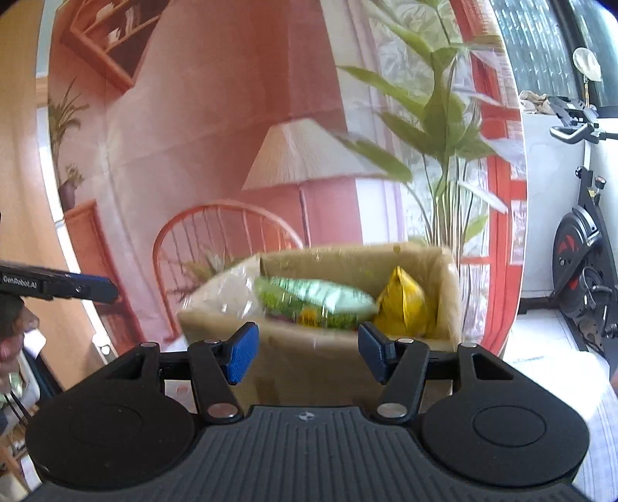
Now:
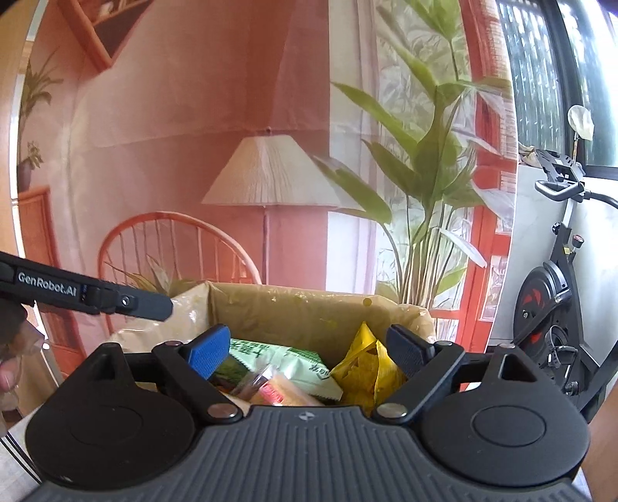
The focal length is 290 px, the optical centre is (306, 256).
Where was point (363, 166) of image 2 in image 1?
[379, 134]
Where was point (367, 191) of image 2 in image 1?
[386, 156]
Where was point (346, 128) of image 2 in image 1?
[358, 103]
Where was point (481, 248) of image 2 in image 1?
[500, 194]
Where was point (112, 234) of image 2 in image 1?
[163, 231]
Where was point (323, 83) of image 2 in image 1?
[330, 68]
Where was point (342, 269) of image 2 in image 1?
[376, 229]
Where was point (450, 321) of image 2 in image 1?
[482, 266]
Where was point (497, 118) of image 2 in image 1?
[493, 73]
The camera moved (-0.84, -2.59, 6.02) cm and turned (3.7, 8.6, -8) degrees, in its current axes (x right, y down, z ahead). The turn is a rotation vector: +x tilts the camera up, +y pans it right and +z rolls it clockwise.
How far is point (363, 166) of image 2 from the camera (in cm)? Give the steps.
Same point in image 1: (379, 134)
Lens distortion: too large to triangulate
Estimated depth: about 46.1 cm
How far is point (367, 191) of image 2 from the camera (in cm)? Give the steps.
Same point in image 1: (386, 156)
Lens distortion: too large to triangulate
Estimated depth: about 47.3 cm
